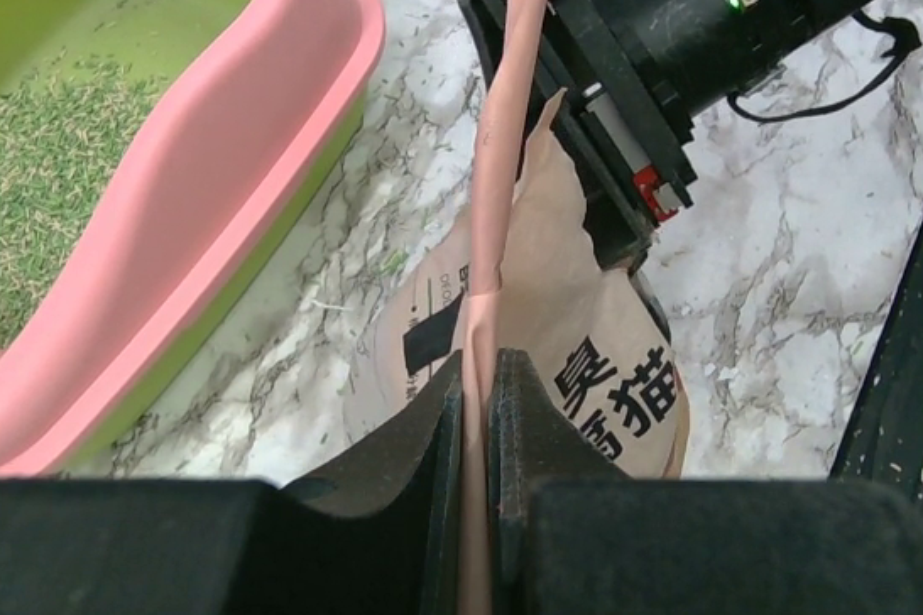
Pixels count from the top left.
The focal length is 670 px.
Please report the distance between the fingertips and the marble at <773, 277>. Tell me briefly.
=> The gap between the jaw tips and the marble at <773, 277> is about 311 millimeters.
